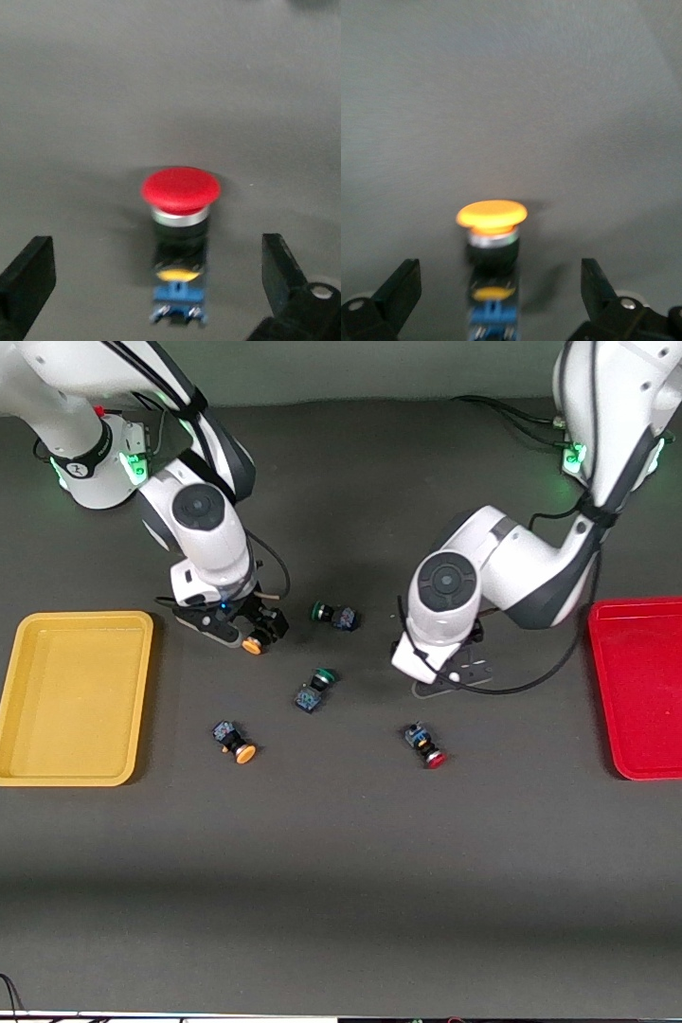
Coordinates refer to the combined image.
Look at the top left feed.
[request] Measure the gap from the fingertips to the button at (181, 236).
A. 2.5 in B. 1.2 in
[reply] B
